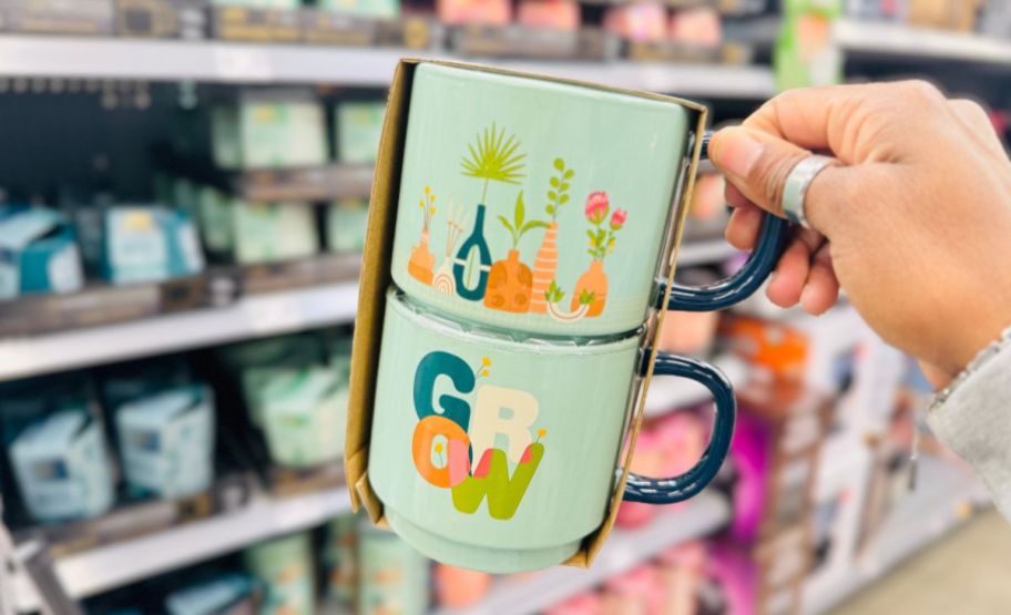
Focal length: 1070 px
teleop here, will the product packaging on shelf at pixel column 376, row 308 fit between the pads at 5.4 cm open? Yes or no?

no

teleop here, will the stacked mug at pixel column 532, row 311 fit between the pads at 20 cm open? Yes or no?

yes

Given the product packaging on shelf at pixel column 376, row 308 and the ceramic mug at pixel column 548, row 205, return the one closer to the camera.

The ceramic mug is closest.

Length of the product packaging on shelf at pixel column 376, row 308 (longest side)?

It's 18.9 cm long.

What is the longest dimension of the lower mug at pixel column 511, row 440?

Roughly 12.1 cm.

